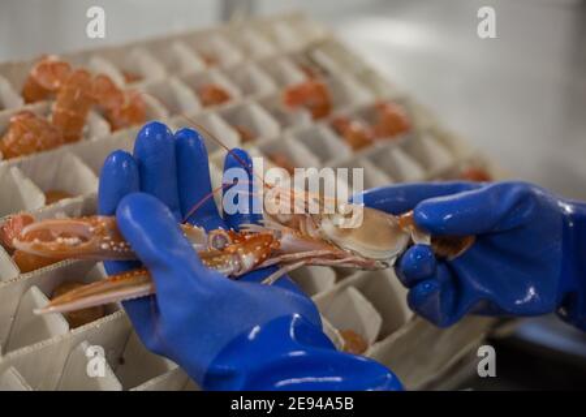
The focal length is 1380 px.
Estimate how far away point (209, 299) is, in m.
0.83
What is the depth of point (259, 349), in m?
0.84
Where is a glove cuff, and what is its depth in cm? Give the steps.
Location: (293, 361)
Edge pixels: (215, 359), (397, 379)
Size in pixels = sqrt((397 - 215)^2 + (379 - 359)^2) = 183 px
True size: about 11.1 cm
Distance = focal length * true size / size in pixels = 1380 * 11.1 / 183 = 83.7 cm
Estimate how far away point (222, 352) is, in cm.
83.4
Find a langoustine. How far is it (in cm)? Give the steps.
Location: (229, 246)
Edge pixels: (14, 246), (472, 239)
Size in pixels = sqrt((472 - 14)^2 + (246 - 239)^2) = 458 px
True size: about 30.0 cm
Distance = focal length * true size / size in pixels = 1380 * 30.0 / 458 = 90.4 cm
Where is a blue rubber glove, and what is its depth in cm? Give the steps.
Location: (206, 297)
Edge pixels: (110, 157), (302, 388)
Size in pixels = sqrt((302 - 110)^2 + (388 - 157)^2) = 300 px
True size: about 18.2 cm
Distance = focal length * true size / size in pixels = 1380 * 18.2 / 300 = 83.7 cm
